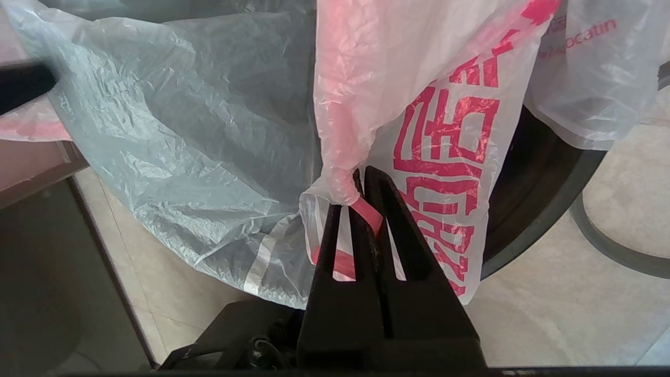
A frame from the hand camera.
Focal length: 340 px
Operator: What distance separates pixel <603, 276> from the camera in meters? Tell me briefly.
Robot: Roughly 0.419m from the viewpoint.
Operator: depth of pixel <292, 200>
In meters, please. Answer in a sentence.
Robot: The depth is 0.202m.
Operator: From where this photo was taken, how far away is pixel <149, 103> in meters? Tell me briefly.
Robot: Close to 0.165m.
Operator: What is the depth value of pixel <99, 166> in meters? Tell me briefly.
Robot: Maybe 0.187m.
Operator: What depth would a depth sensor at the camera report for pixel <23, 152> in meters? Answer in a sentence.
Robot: The camera is 0.498m from pixel <23, 152>.
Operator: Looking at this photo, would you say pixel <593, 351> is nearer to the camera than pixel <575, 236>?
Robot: No.
